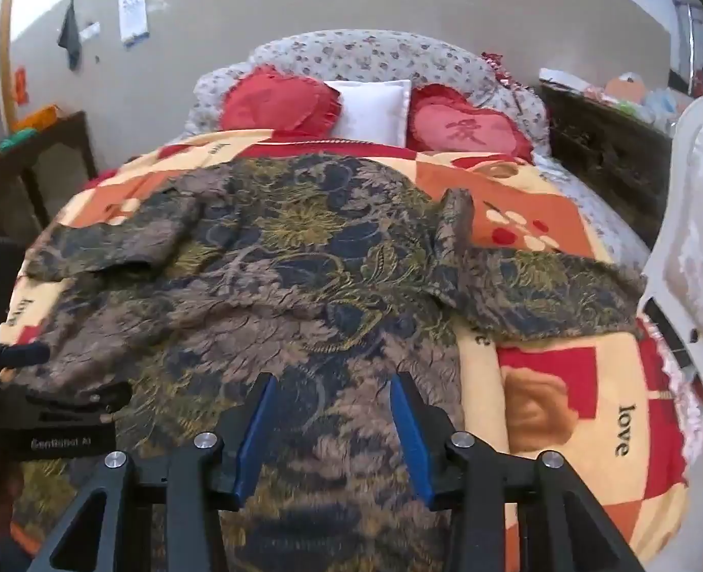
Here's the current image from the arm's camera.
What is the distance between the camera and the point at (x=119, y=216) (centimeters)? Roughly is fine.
40 centimeters
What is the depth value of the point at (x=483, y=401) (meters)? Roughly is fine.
0.24 meters
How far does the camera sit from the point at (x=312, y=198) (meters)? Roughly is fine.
0.39 meters
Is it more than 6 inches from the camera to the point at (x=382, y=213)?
yes
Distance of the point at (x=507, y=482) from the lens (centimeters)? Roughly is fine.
6 centimeters
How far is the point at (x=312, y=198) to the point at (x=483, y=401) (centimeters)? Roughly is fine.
31 centimeters
